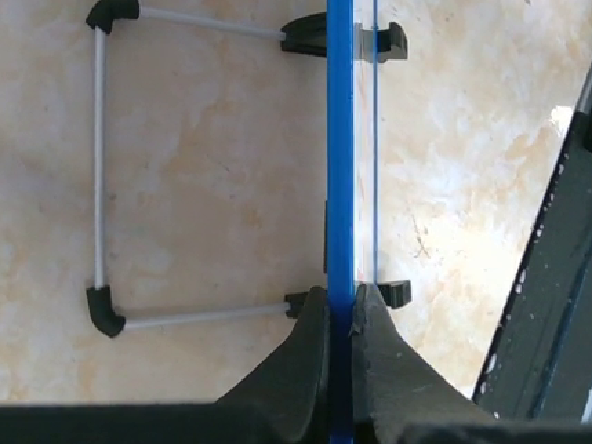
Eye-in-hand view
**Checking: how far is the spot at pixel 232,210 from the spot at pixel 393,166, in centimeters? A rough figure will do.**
around 11 centimeters

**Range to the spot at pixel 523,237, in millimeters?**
around 430 millimeters

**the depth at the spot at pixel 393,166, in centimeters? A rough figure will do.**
around 37 centimeters

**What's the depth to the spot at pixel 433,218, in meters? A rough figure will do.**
around 0.39 meters

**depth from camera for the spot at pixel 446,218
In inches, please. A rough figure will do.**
around 15 inches

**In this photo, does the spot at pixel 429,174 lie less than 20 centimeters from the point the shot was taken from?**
no

